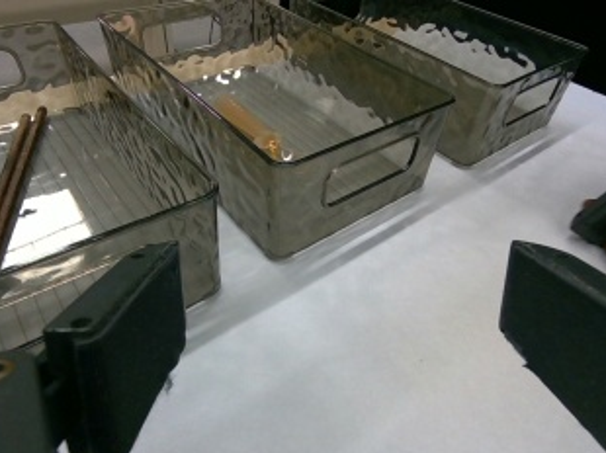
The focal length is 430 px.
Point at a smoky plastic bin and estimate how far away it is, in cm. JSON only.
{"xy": [348, 114], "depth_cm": 38.0}
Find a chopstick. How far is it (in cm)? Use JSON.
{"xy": [0, 217], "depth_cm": 26.9}
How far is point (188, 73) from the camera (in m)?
0.432
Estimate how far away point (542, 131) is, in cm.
42.4
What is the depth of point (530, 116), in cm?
38.6
